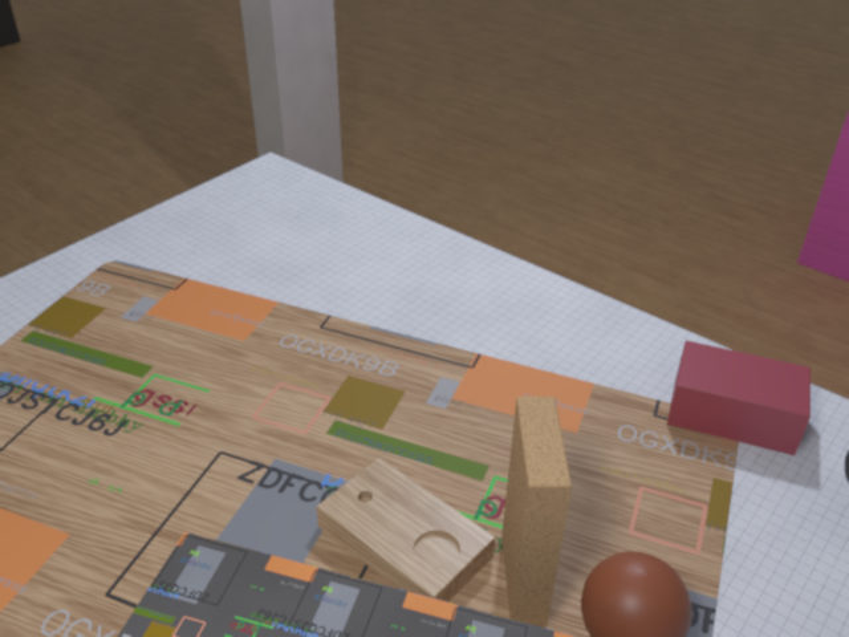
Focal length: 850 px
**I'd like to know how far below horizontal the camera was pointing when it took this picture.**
38 degrees

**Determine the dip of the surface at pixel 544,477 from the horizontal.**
0 degrees

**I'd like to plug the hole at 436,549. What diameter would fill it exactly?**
2.9 centimetres

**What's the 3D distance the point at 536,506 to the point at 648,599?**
8.2 centimetres

